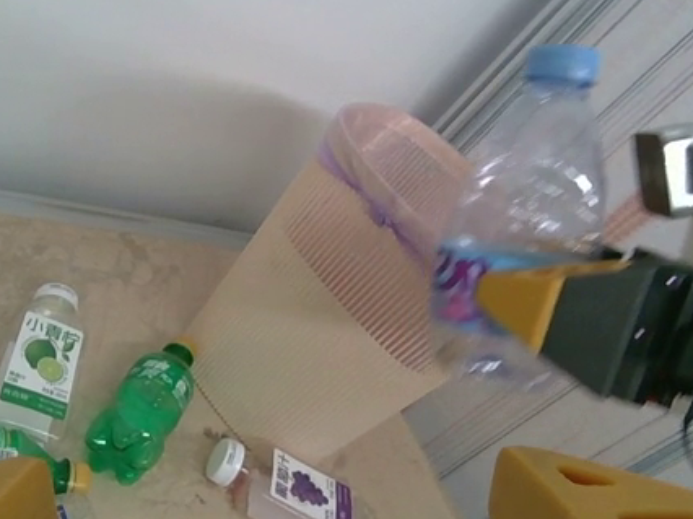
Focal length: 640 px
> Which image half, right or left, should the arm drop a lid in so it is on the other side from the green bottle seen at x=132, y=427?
right
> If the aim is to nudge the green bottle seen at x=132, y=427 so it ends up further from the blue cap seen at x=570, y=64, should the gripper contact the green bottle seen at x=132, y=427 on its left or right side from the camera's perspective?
right
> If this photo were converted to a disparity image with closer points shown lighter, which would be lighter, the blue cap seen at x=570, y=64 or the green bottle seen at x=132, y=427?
the blue cap
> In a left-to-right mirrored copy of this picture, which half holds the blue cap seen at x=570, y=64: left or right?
left
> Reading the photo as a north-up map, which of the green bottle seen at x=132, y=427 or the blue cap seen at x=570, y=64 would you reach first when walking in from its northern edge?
the blue cap
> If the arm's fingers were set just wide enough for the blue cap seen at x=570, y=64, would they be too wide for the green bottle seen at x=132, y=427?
no
